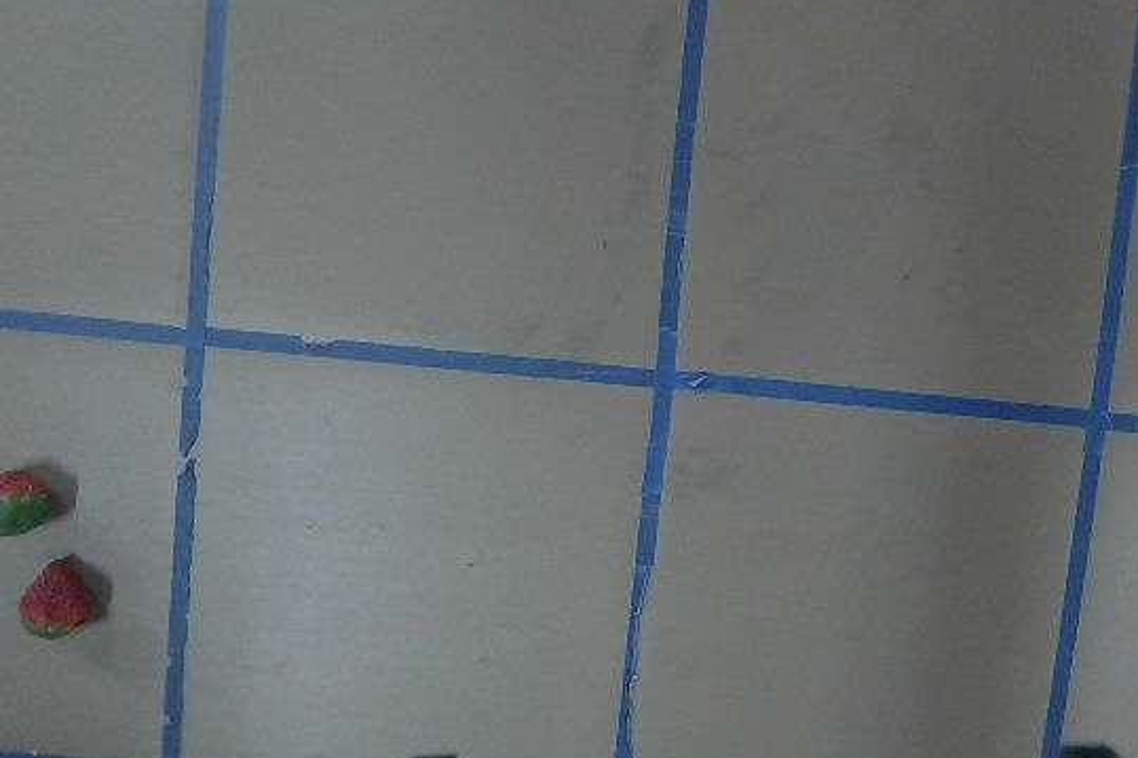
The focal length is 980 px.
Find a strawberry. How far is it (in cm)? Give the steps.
Pixel: (58, 602)
Opposite edges: (34, 582), (78, 625)
Size in pixels = √((78 - 34)² + (625 - 582)²) = 62 px
Real size ≈ 3.1 cm
Depth = focal length × real size / size in pixels = 980 × 3.1 / 62 = 49.0 cm
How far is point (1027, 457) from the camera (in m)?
0.533
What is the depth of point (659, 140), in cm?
50.8
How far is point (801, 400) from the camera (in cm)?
52.5
